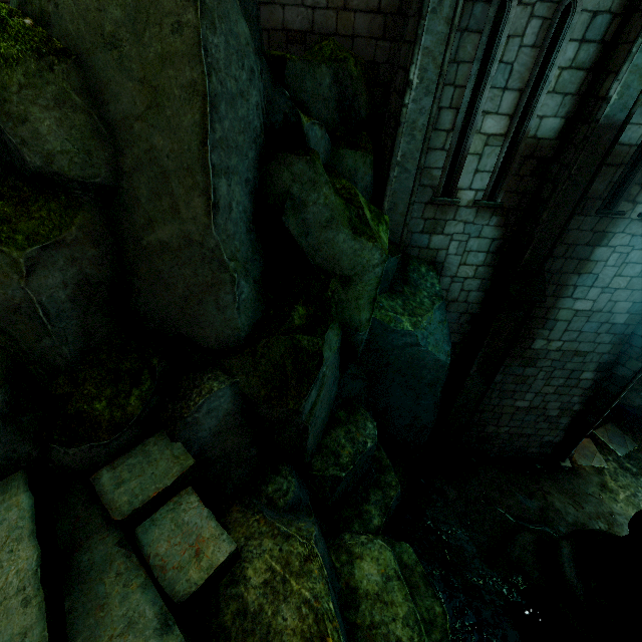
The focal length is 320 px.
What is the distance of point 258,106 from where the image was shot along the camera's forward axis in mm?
3574

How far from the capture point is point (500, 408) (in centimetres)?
1027

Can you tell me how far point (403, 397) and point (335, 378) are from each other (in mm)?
3016

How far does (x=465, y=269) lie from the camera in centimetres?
759

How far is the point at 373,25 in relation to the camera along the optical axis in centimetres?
568

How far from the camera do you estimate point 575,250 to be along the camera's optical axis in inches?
286

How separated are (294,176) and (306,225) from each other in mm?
613

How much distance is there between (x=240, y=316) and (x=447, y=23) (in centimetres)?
499

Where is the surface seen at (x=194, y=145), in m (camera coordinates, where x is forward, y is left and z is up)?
(2.96, 1.17, 1.61)

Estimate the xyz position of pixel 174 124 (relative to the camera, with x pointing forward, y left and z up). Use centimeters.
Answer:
(292, 133, 178)

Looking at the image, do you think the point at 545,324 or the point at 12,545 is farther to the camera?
the point at 545,324

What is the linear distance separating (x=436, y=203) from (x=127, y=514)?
7.03 metres

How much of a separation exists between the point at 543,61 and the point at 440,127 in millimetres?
1809

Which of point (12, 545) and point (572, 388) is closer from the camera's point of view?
point (12, 545)

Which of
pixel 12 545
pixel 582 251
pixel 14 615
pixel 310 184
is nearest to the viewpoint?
pixel 14 615

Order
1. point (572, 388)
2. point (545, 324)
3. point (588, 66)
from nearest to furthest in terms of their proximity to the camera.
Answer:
1. point (588, 66)
2. point (545, 324)
3. point (572, 388)

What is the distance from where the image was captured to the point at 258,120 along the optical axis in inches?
143

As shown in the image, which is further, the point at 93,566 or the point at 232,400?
the point at 232,400

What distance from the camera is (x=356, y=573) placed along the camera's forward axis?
396 cm

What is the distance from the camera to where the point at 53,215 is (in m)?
2.94

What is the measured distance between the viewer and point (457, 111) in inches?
221

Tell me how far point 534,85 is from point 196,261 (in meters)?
6.45

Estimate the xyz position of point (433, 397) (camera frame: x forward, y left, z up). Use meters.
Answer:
(7.42, -2.61, -1.77)
